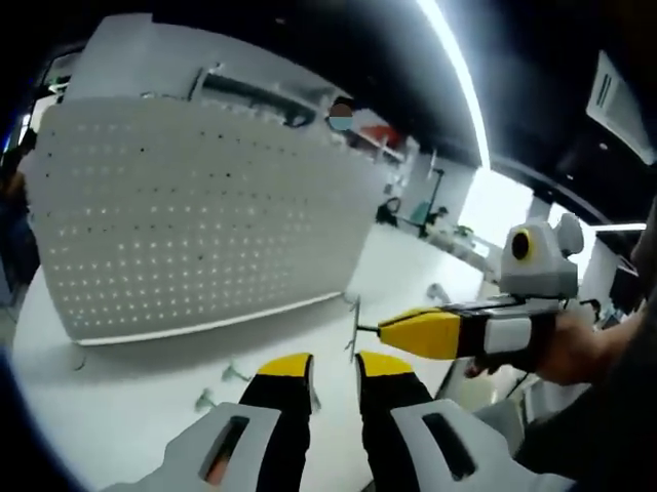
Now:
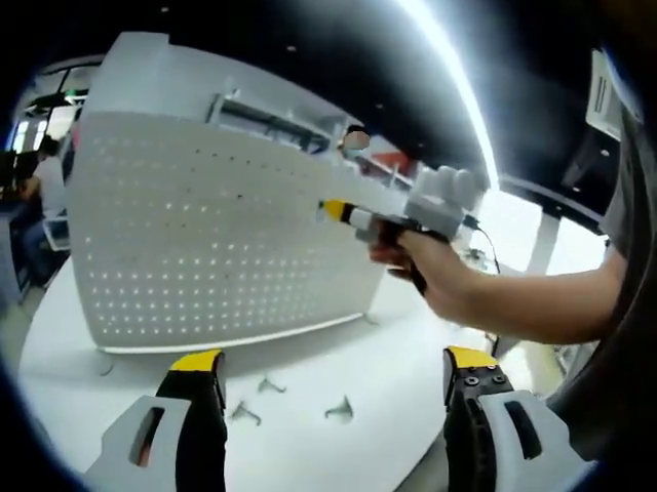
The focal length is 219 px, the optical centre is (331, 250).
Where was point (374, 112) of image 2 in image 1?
[365, 86]
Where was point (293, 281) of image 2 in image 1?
[269, 260]
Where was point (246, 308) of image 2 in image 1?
[222, 289]
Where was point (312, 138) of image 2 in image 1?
[298, 111]
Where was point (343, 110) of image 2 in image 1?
[332, 83]
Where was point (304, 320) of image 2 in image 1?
[281, 299]
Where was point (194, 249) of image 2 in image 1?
[167, 232]
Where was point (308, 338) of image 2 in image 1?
[285, 318]
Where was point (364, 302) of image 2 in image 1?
[343, 280]
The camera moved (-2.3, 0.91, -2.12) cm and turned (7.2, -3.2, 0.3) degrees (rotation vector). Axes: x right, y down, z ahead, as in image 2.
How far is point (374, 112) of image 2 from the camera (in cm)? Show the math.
Same point in image 1: (365, 86)
Lens distortion: too large to triangulate
Estimated depth ≈ 298.4 cm
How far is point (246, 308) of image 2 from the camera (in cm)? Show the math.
Same point in image 1: (222, 289)
Lens distortion: too large to triangulate
Estimated depth ≈ 36.5 cm
